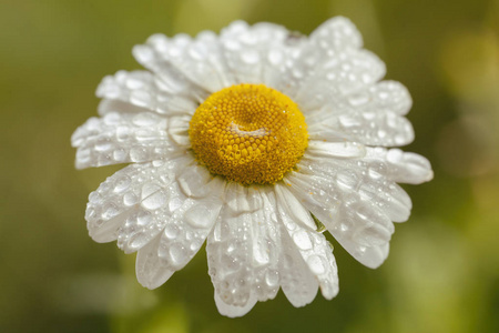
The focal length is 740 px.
- true width of the white flower at (252, 158) (centimeters): 4
